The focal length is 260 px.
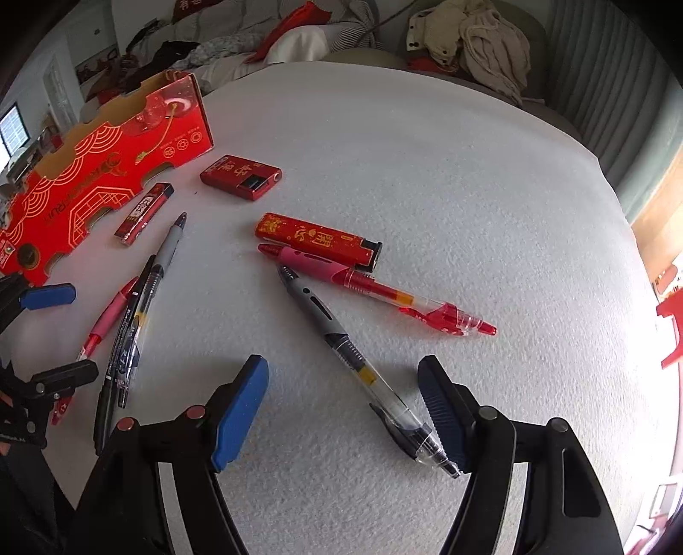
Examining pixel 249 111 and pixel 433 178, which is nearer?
pixel 433 178

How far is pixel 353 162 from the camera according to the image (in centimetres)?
20.0

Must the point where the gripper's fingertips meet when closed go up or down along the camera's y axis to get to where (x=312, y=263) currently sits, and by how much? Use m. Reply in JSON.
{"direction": "up", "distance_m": 0.052}

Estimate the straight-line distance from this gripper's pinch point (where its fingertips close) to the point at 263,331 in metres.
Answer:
0.045

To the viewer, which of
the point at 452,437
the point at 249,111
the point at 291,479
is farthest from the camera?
the point at 249,111

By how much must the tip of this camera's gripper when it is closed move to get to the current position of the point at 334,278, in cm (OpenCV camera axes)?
(-0.6, -4.4, 0.9)

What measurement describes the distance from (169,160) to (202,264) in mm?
146

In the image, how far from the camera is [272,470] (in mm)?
96

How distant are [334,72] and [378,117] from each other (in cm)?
23.7

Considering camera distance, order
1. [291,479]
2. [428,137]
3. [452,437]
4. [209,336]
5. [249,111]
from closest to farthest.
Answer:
[452,437]
[291,479]
[209,336]
[428,137]
[249,111]

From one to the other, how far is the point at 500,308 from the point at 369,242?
0.088m

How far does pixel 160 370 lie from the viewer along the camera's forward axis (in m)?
0.116

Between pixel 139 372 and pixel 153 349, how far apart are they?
17 mm

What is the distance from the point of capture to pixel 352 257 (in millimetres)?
141

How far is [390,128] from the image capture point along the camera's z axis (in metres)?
0.234

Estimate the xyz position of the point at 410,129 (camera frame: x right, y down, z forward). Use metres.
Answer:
(0.071, -0.172, 0.235)

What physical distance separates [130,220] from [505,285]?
0.288 metres

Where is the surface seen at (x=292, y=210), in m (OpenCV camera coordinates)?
(-0.035, -0.056, 0.171)

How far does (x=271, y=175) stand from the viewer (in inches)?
6.93

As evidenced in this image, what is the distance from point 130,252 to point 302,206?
14.4 centimetres

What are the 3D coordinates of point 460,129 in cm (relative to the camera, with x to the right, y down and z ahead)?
(13.9, -19.5, 24.7)

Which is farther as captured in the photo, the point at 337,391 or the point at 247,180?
the point at 247,180

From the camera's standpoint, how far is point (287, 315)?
13.5 cm

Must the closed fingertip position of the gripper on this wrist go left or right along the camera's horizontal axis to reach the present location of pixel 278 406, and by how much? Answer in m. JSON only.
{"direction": "left", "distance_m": 0.031}

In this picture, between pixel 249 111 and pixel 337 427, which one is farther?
pixel 249 111

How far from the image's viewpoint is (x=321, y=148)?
0.211 metres

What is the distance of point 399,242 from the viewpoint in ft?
0.519
